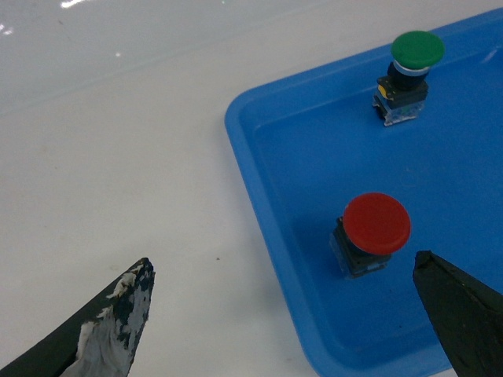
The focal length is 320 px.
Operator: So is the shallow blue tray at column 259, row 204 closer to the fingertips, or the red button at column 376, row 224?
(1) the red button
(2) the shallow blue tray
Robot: 1
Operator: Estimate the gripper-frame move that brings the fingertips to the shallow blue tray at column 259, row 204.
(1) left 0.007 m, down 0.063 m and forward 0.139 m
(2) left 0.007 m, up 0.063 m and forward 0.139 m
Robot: 1
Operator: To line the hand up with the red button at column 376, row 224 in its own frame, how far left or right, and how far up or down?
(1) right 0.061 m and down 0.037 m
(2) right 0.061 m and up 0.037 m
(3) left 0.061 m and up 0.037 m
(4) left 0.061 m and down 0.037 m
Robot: 1
